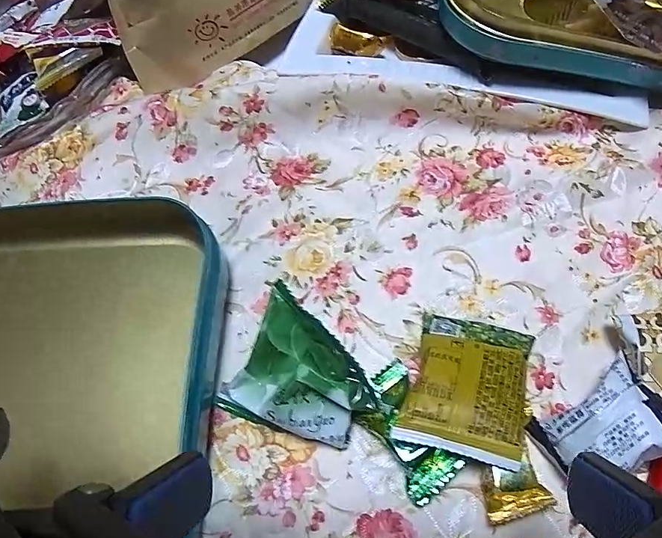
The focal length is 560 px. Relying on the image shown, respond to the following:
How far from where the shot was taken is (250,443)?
0.790 ft

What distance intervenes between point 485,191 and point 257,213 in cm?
12.3

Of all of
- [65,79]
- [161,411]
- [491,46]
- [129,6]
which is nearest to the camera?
[161,411]

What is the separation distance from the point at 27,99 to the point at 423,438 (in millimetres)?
344

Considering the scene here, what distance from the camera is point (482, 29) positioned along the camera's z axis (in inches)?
10.92

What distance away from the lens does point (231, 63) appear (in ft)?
1.15

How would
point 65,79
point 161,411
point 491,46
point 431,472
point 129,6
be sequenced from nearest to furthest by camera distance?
point 431,472 < point 161,411 < point 491,46 < point 129,6 < point 65,79

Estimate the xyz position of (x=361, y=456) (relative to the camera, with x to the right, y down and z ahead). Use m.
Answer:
(0.012, 0.081, 0.232)

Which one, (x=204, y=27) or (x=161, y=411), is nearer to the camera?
(x=161, y=411)

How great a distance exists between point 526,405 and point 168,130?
0.25 metres

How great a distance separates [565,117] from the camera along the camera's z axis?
29.5 cm

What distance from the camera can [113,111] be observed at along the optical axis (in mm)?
322

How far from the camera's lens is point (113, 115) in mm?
321

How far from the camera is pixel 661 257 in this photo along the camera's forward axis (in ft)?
0.84

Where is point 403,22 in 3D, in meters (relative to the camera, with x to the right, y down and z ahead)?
(0.042, -0.157, 0.329)

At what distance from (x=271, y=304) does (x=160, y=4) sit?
221mm

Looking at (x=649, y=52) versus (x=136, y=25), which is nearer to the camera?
(x=649, y=52)

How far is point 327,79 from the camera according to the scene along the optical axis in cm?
30.4

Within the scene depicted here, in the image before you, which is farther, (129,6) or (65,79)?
(65,79)

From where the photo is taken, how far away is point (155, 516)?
0.10 m

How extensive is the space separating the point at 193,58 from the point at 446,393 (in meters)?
0.27

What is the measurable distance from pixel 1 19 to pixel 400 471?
20.19 inches

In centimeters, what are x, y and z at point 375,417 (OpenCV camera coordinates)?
(1.8, 6.2, 22.8)
